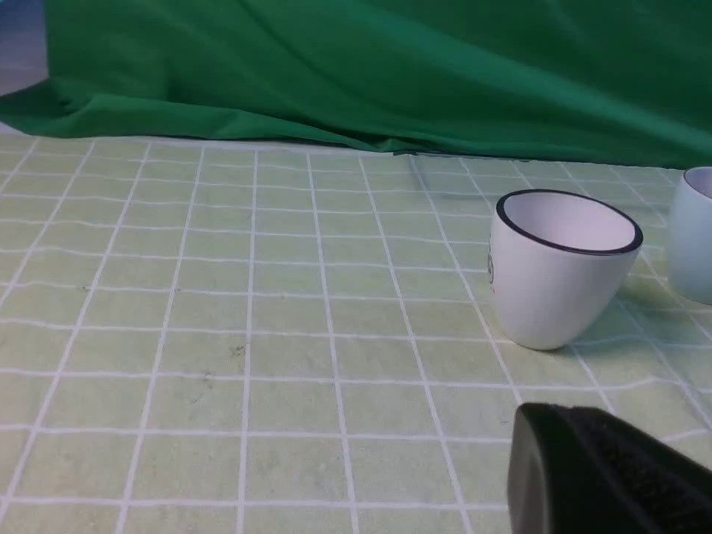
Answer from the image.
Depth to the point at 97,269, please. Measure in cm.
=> 41.1
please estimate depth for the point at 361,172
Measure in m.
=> 0.588
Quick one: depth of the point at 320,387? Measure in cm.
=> 34.4
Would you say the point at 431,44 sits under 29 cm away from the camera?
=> no
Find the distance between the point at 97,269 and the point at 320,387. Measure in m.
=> 0.170
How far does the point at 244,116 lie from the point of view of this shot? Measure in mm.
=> 614
